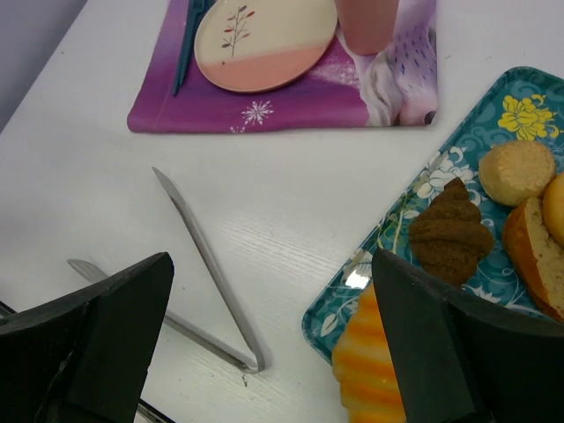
Operator: does the camera sit more than 20 centimetres from the tray seen at column 423, row 189
Robot: yes
Operator: Which is farther out, the point at column 232, row 233 or the round tan bun seen at column 515, row 170?
Robot: the point at column 232, row 233
Operator: Please compare the croissant seen at column 370, row 370 and the point at column 449, row 154 and say which is nearer to the camera.
Robot: the croissant seen at column 370, row 370
Operator: Of the two, the brown pastry seen at column 449, row 234 and the point at column 2, row 223, which one is farther back?
Robot: the point at column 2, row 223
